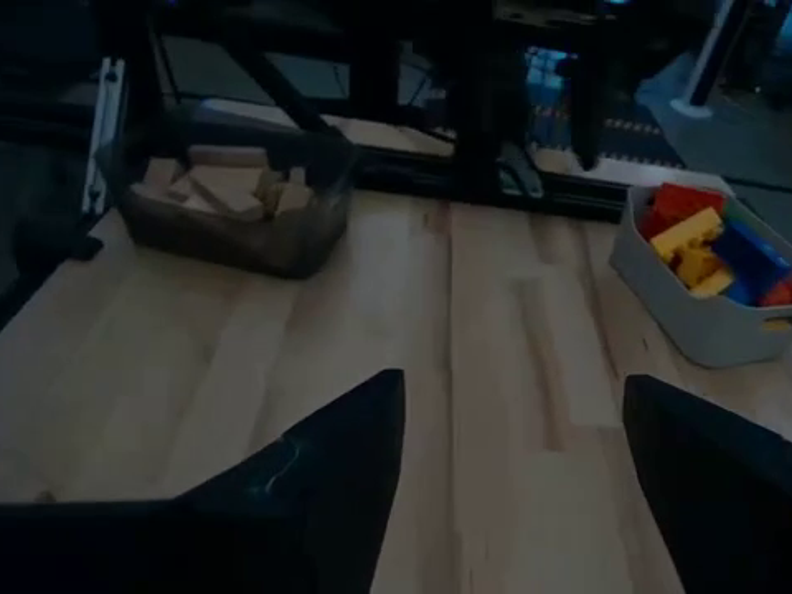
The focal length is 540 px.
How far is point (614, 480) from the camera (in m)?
0.386
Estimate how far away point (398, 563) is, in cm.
31.7
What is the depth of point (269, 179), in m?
0.491
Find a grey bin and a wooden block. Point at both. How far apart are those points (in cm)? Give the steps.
Grey bin: pixel (726, 335), depth ≈ 46.6 cm
Wooden block: pixel (218, 155), depth ≈ 53.1 cm
Difference in the image plane ≈ 50.6 cm
Depth difference = 53.1 − 46.6 = 6.5 cm
Straight-line distance = √(difference in the image plane² + depth difference²) = √(50.6² + 6.5²) = 51.0 cm
